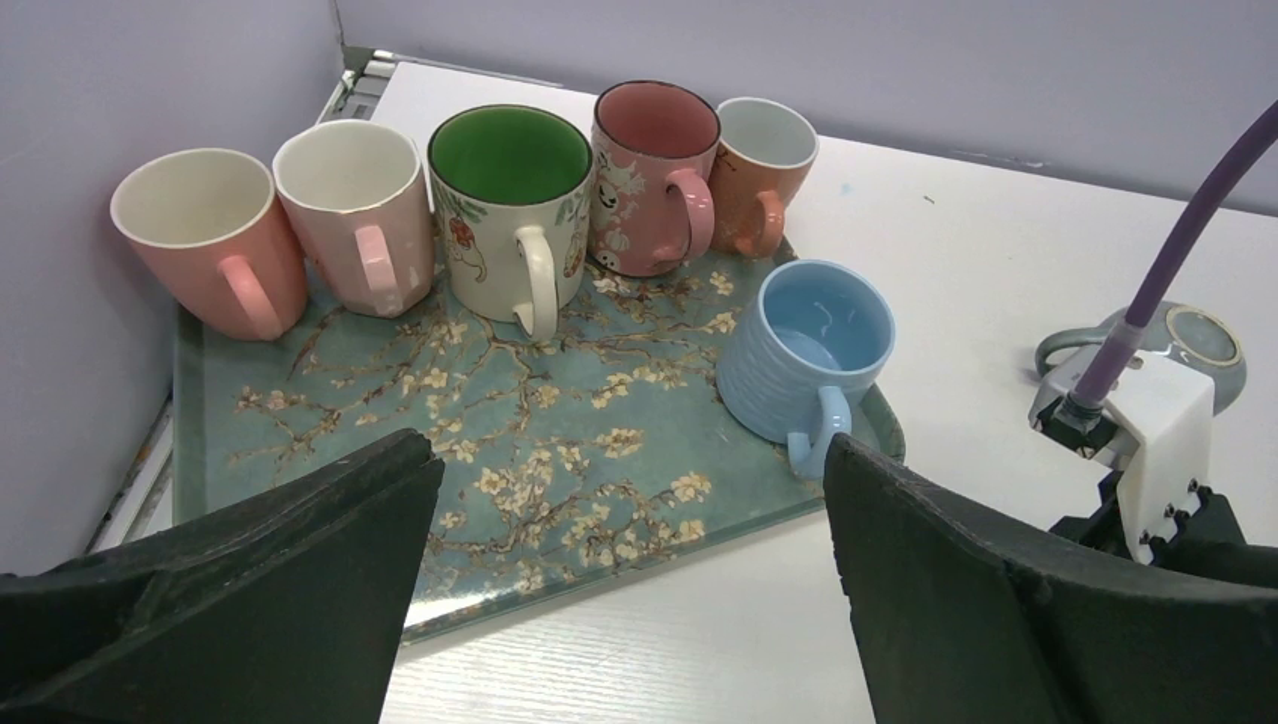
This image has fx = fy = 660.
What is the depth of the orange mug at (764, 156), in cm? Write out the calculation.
True size: about 11.7 cm
Edge pixels: (752, 257), (771, 101)
Size in pixels = sqrt((771 - 752)^2 + (257 - 101)^2) = 157 px
Distance = focal length * true size / size in pixels = 660 * 11.7 / 157 = 49.2 cm
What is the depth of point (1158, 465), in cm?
24.3
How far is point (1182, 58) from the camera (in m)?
0.58
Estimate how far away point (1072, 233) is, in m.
0.64
